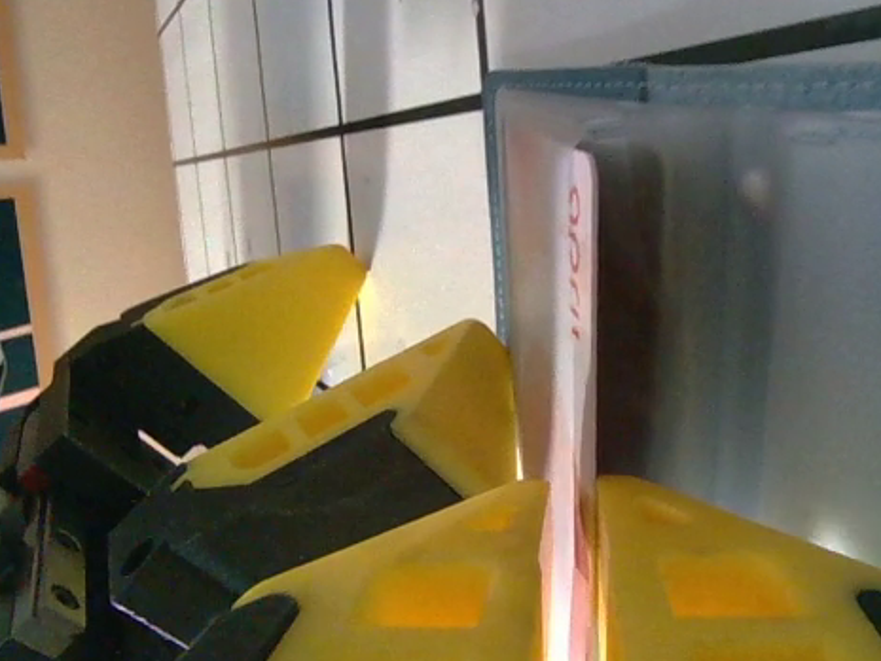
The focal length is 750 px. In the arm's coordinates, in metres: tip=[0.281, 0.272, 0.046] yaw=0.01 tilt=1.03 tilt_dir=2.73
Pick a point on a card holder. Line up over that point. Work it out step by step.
Card holder: pixel (859, 347)
Spot straight below the gripper: (745, 459)
Error right in the image ≈ 0.020 m
Error up in the image ≈ 0.022 m
Image right, in the arm's axes = (cos(yaw), sin(yaw)) = (cos(0.01), sin(0.01)) = (1.000, 0.010)
Image up, in the arm's axes = (-sin(yaw), cos(yaw)) = (-0.010, 1.000)
Move = error right · image right + error up · image up = 0.020 · (1.000, 0.010) + 0.022 · (-0.010, 1.000) = (0.020, 0.022) m
New position = tip + move = (0.281, 0.272) + (0.020, 0.022) = (0.301, 0.294) m
Length of the move = √(0.020² + 0.022²) = 0.030 m
Lined up before the move (within 0.02 m)? 0.030 ≥ 0.02, so no
